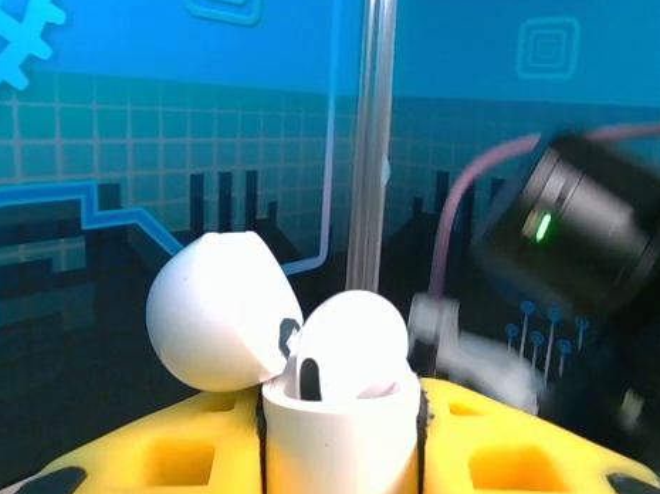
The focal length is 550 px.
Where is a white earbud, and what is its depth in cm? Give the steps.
Pixel: (224, 313)
Edges: (187, 248), (255, 384)
Size in the image = √((255 - 187)² + (384 - 248)²) = 152 px
Actual size ≈ 2.0 cm
Distance = focal length × actual size / size in the image = 550 × 2.0 / 152 = 7.2 cm
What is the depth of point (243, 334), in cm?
6.7
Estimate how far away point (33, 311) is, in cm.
53.6
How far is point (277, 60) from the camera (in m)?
0.73
